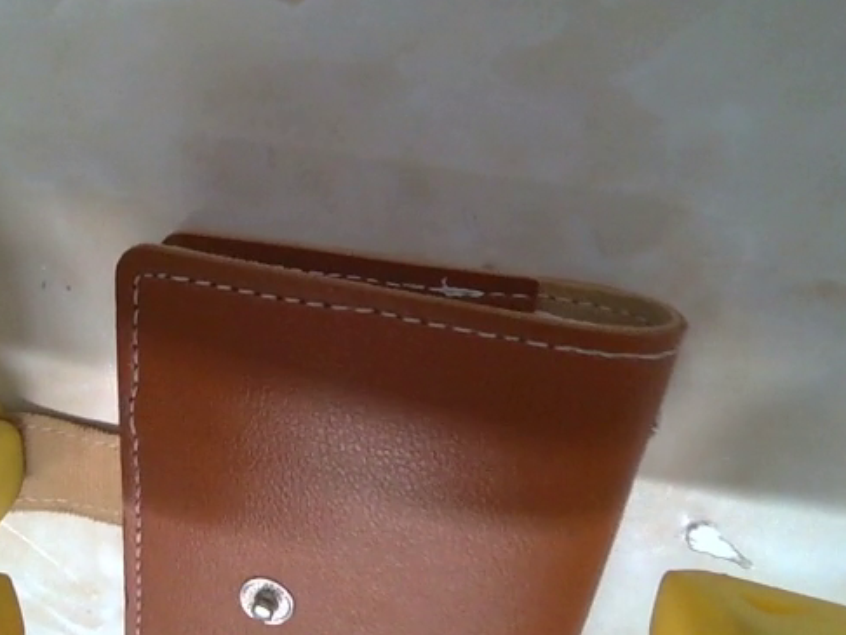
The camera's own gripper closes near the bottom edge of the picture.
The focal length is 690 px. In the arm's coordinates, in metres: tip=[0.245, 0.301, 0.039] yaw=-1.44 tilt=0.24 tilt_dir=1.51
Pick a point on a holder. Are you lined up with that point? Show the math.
Holder: at (368, 496)
Going straight down, the gripper lands at: (350, 562)
Gap right in the picture: about 0.002 m
Gap up in the picture: about 0.012 m
Picture right, in the arm's axes = (cos(yaw), sin(yaw)) = (cos(-1.44), sin(-1.44)) = (0.130, -0.991)
Picture up, in the arm's axes = (-sin(yaw), cos(yaw)) = (0.991, 0.130)
Move = gap right * picture right + gap up * picture up = 0.002 * (0.130, -0.991) + 0.012 * (0.991, 0.130) = (0.012, 0.000) m
Target = tip + move = (0.245, 0.301) + (0.012, 0.000) = (0.257, 0.301) m
Length of the move = sqrt(0.012^2 + 0.000^2) = 0.012 m
Lined up (within 0.02 m)? 0.012 < 0.02, so yes
